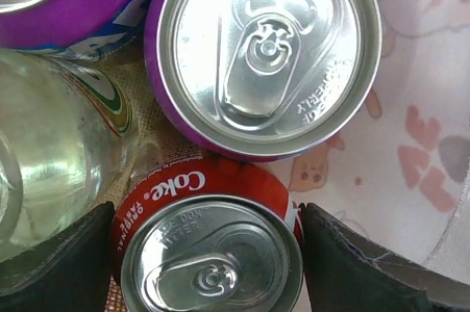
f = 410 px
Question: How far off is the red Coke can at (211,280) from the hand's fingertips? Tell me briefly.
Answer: Right now, the red Coke can at (211,280) is 3.9 centimeters from the gripper tips.

